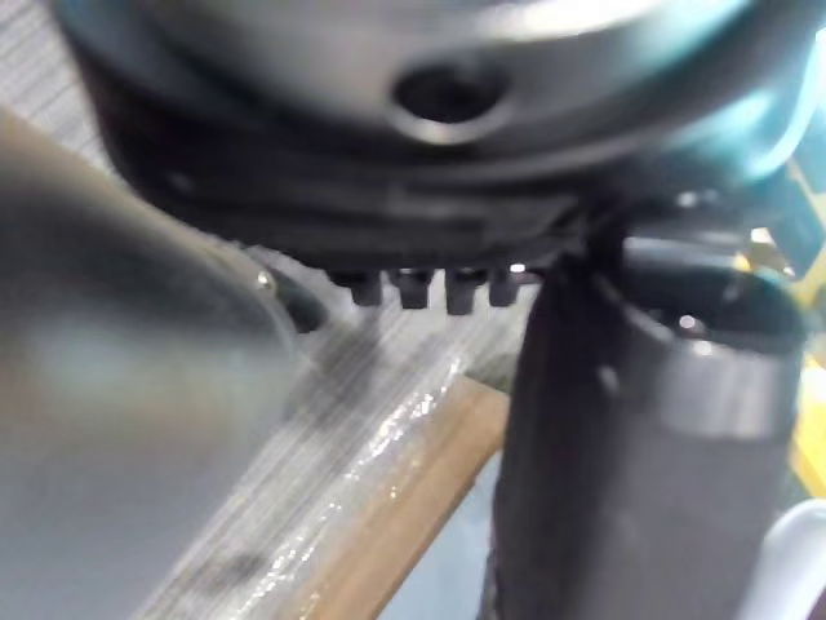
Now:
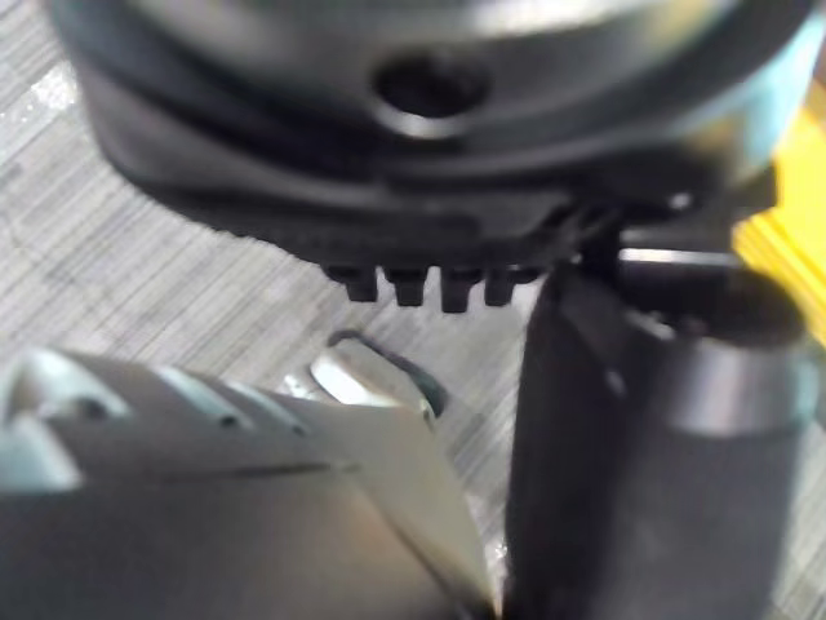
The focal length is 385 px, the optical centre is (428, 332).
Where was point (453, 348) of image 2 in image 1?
hidden
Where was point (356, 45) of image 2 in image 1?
moved
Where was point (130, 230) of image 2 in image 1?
out of view
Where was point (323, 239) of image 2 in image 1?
on the gripper
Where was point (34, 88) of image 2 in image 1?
out of view
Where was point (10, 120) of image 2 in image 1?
out of view
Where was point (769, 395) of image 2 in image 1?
moved
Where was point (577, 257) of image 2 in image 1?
on the gripper
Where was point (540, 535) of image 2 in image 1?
on the gripper
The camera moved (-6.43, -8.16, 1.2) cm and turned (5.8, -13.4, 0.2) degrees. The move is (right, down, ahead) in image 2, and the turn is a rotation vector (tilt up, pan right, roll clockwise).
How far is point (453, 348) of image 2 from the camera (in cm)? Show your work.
Same point in image 1: hidden, so can't triangulate
Estimated depth: about 60.7 cm
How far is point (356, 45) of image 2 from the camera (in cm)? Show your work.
Same point in image 1: it moved, so can't triangulate
Estimated depth: about 4.1 cm
